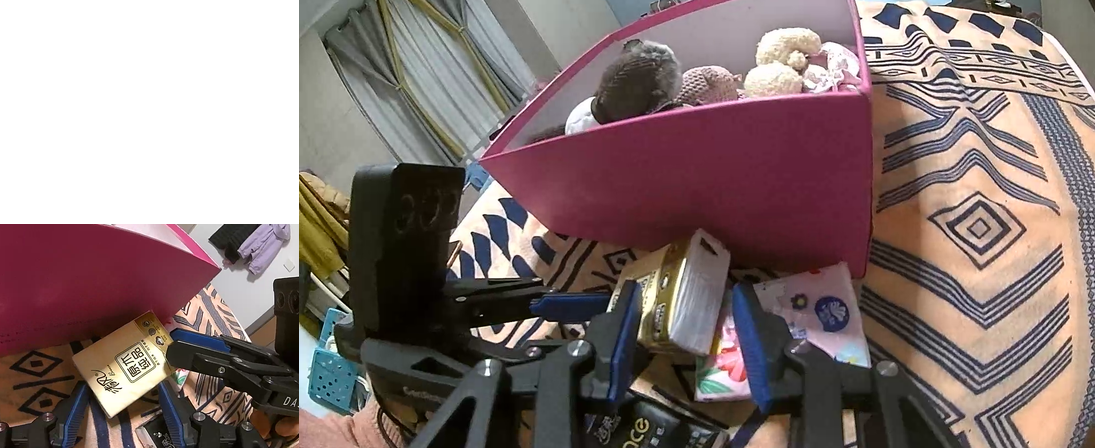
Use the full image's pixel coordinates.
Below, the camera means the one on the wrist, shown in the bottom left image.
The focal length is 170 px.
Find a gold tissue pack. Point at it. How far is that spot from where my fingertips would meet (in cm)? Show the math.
Where the fingertips would meet: pixel (124, 385), depth ≈ 13.1 cm
Gold tissue pack: pixel (123, 364), depth ≈ 11.6 cm
Forward = object depth - fingertip depth = 11.6 - 13.1 = -1.5 cm
Right of the fingertips ≈ 0.0 cm
Down from the fingertips ≈ -1.9 cm
Total distance = √(forward² + right² + down²) = √((-1.5)² + 0.0² + (-1.9)²) = 2.4 cm
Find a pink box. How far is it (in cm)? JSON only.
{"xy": [35, 285], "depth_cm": 7.1}
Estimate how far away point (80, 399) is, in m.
0.095
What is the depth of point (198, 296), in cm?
32.9
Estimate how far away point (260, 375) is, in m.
0.083
